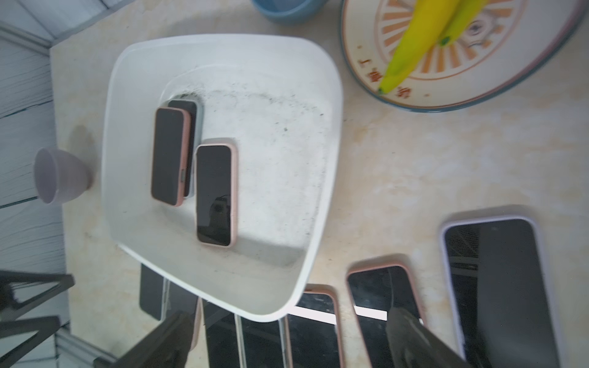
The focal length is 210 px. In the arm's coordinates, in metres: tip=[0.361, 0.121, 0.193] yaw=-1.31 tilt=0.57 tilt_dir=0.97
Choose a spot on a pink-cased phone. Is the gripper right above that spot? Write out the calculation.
Pink-cased phone: at (225, 142)
Where the gripper would land: (346, 230)
Offset right in the picture: about -0.185 m
Offset up in the picture: about 0.112 m
Picture right, in the arm's axes = (cos(yaw), sin(yaw)) = (cos(-1.31), sin(-1.31)) = (0.258, -0.966)
Picture up, in the arm's axes = (-sin(yaw), cos(yaw)) = (0.966, 0.258)
Move = offset right * picture right + offset up * picture up = -0.185 * (0.258, -0.966) + 0.112 * (0.966, 0.258) = (0.060, 0.208) m
New position = tip + move = (0.361, 0.121) + (0.060, 0.208) = (0.421, 0.329) m
Distance to move = sqrt(0.060^2 + 0.208^2) = 0.216 m
Lined up (within 0.02 m)? 0.216 >= 0.02, so no
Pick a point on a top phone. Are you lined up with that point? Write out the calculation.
Top phone: at (172, 119)
Where the gripper would land: (346, 230)
Offset right in the picture: about -0.277 m
Offset up in the picture: about 0.149 m
Picture right, in the arm's axes = (cos(yaw), sin(yaw)) = (cos(-1.31), sin(-1.31)) = (0.258, -0.966)
Picture up, in the arm's axes = (-sin(yaw), cos(yaw)) = (0.966, 0.258)
Move = offset right * picture right + offset up * picture up = -0.277 * (0.258, -0.966) + 0.149 * (0.966, 0.258) = (0.072, 0.306) m
New position = tip + move = (0.361, 0.121) + (0.072, 0.306) = (0.433, 0.427) m
Distance to move = sqrt(0.072^2 + 0.306^2) = 0.314 m
Lined up (within 0.02 m)? 0.314 >= 0.02, so no
